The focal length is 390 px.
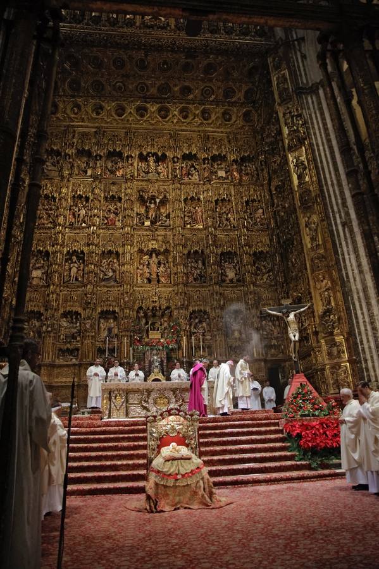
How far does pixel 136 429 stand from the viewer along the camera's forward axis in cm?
955

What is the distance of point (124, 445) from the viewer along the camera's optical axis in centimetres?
872

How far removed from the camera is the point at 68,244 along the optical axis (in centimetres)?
1700

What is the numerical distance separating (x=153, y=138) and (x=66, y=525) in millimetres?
17942

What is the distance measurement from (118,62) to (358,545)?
20.3 metres

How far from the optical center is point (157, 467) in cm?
570

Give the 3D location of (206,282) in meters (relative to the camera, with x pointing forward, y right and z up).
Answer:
(17.17, 0.75, 0.07)

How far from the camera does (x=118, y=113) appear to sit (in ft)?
64.3

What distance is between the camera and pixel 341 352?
12.0 meters

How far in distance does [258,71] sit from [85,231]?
11342 mm

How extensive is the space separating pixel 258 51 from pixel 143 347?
14.3 meters

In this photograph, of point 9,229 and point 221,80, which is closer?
point 9,229

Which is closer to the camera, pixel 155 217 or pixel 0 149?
pixel 0 149

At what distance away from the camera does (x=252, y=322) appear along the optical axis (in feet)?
54.0

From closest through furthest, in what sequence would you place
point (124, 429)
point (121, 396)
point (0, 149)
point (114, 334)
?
point (0, 149)
point (124, 429)
point (121, 396)
point (114, 334)

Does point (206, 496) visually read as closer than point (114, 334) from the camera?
Yes

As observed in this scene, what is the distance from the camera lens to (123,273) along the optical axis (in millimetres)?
16766

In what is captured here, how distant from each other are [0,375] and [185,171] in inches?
686

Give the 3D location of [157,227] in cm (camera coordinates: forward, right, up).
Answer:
(1795, -144, 259)

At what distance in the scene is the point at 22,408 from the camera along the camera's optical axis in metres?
2.92

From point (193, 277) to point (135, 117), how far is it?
348 inches

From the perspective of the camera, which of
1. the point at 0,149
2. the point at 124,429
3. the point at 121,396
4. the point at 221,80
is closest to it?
the point at 0,149

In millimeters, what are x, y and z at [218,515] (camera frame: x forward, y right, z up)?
(4895, 362, -2879)
